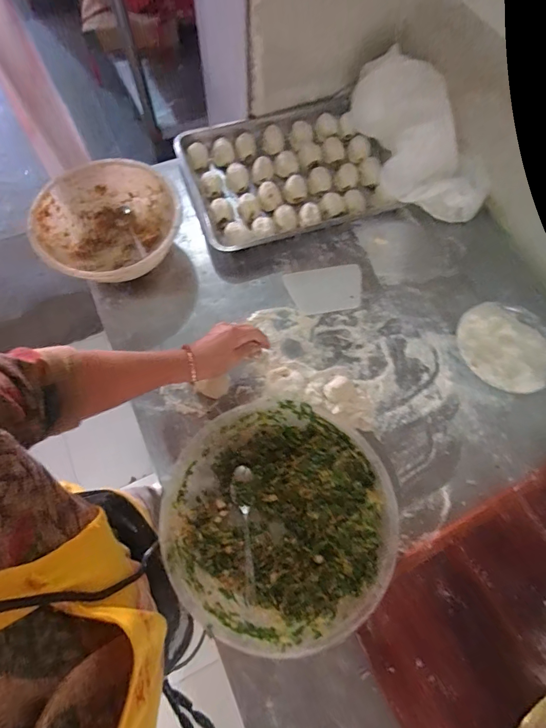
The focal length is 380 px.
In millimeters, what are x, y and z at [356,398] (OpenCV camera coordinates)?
(142, 58, 643)

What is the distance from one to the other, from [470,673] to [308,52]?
3.622 feet

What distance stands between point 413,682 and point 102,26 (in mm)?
2817

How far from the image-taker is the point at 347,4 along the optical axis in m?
0.743

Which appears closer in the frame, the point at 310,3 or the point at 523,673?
the point at 523,673

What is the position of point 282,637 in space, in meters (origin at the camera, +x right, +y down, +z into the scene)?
(0.011, 0.322, 0.449)

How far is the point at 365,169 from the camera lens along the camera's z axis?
828 millimetres

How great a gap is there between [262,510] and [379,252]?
533 millimetres

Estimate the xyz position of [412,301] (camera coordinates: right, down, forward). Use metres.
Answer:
(0.265, -0.118, 0.723)

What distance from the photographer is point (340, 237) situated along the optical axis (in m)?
0.772

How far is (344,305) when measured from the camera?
714mm

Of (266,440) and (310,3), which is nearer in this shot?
(266,440)

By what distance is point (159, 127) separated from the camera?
225.6 centimetres

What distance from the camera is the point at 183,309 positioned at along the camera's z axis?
32.00 inches

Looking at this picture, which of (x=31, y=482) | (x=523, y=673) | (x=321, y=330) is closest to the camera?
(x=31, y=482)

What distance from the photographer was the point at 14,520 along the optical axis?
240mm

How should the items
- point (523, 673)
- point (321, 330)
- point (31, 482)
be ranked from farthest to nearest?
point (321, 330), point (523, 673), point (31, 482)

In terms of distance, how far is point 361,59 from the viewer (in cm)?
83.6

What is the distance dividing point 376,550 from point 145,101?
2.560m

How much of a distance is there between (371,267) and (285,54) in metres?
0.479

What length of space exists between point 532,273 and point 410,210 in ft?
0.874

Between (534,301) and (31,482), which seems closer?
(31,482)

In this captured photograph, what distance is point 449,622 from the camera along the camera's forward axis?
49.3 cm
